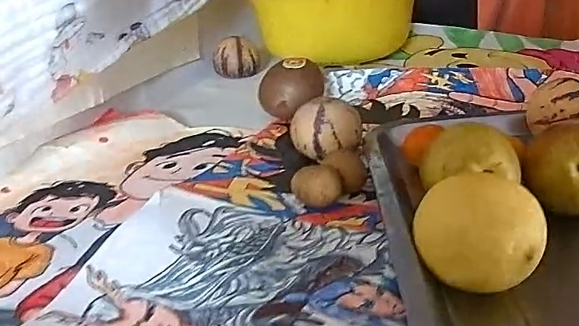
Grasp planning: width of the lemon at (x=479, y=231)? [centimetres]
around 6.0 cm
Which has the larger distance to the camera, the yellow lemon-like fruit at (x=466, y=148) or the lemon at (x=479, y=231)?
the yellow lemon-like fruit
